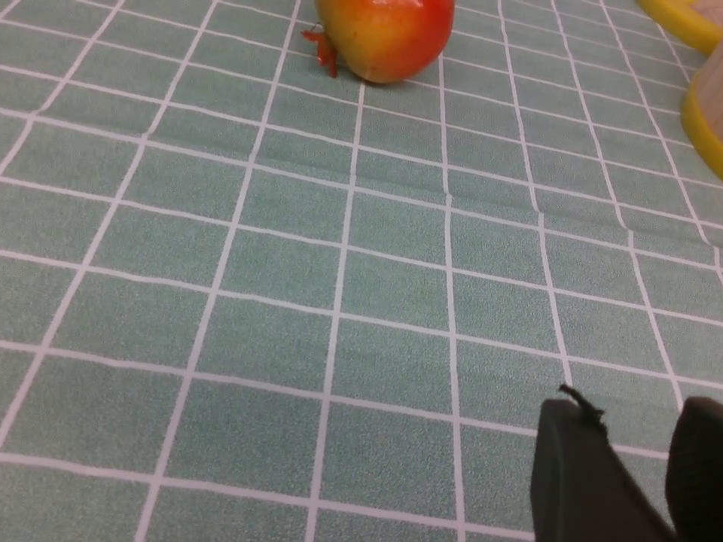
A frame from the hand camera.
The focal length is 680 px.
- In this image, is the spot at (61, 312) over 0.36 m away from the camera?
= No.
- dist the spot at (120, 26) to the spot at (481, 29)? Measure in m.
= 0.245
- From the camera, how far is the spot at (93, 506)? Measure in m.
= 0.197
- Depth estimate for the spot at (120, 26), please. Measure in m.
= 0.375
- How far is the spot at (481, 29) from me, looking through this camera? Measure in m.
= 0.484
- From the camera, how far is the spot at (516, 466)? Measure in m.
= 0.240
